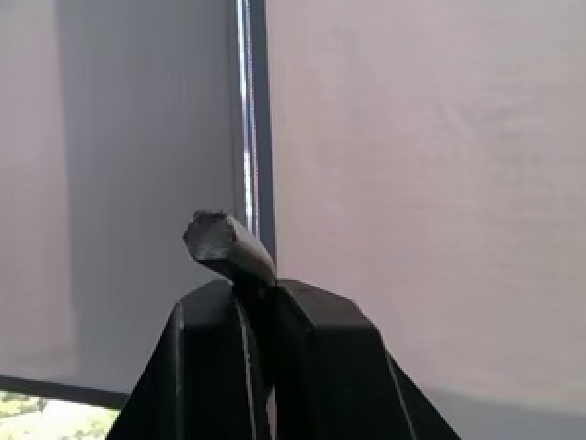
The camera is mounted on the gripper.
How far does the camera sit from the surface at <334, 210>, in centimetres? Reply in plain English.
Relative to the camera, the surface at <334, 210> sits at a depth of 73.2 cm.
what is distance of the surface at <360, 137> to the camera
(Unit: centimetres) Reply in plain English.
The distance from the camera to the surface at <360, 137> is 71.7 cm.
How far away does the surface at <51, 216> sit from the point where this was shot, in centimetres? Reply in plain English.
From the lens, the surface at <51, 216> is about 89.4 cm away.
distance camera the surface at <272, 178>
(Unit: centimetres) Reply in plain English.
Seen from the camera, the surface at <272, 178> lies at a depth of 75.5 cm.
